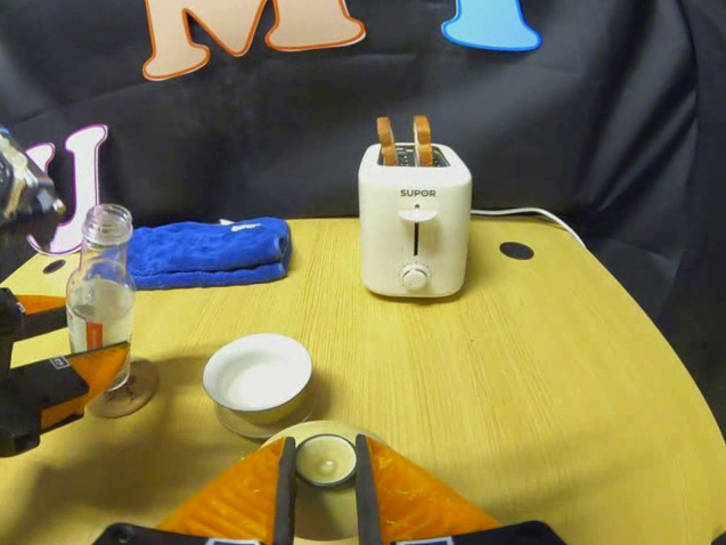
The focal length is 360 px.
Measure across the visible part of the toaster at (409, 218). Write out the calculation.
Real size ≈ 11.9 cm
Edges: (359, 217), (469, 221)
Size in the image = √((469 - 359)² + (221 - 217)²) = 110 px
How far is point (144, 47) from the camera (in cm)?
45.9
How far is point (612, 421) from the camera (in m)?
0.225
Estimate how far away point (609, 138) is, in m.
0.427
